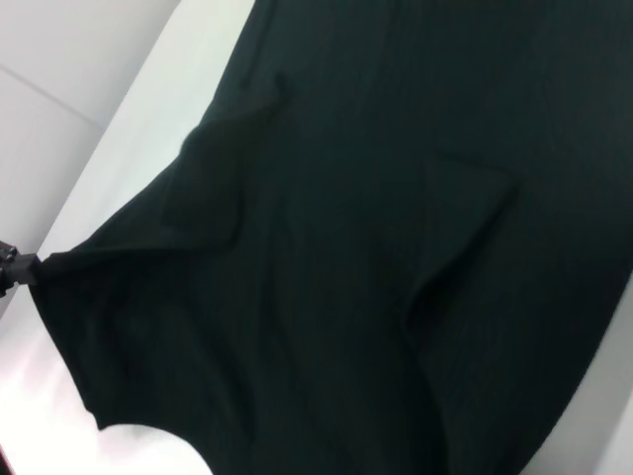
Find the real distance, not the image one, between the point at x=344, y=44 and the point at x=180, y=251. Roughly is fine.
211 millimeters
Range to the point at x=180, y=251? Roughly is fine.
489 millimeters
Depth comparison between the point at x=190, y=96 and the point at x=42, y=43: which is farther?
The point at x=42, y=43
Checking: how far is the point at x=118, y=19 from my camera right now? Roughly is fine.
877 millimeters
